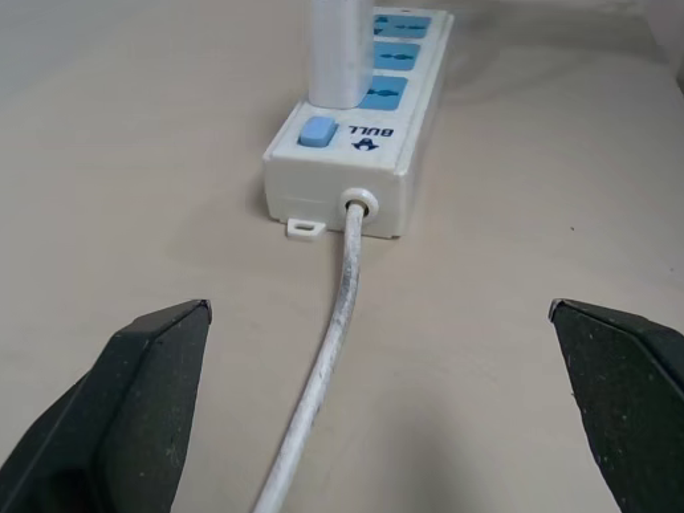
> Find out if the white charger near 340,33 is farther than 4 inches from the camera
yes
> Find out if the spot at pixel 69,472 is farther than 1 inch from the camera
yes
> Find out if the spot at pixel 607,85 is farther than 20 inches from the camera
no
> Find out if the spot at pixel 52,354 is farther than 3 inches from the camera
yes
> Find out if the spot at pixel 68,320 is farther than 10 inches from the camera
no
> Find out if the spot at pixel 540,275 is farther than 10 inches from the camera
no
